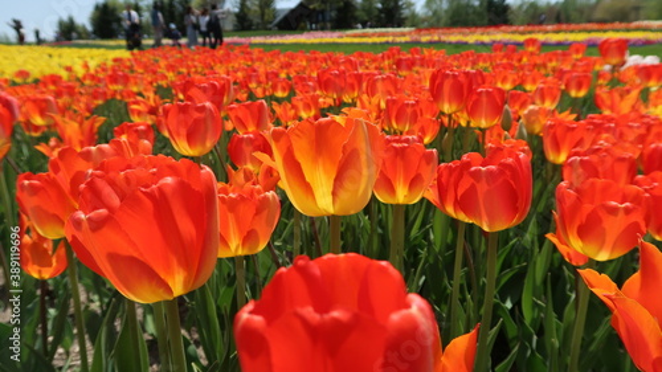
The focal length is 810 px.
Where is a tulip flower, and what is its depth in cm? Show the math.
Position in the image: (148, 225)
Edge pixels: (80, 205), (217, 246)
Size in the image = √((217 - 80)² + (246 - 205)²) = 143 px
Real size ≈ 7.1 cm
Distance = focal length · real size / size in the image = 810 · 7.1 / 143 = 40.2 cm
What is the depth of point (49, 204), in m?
0.43
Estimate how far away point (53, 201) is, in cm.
42.8
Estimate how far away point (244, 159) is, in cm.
46.9
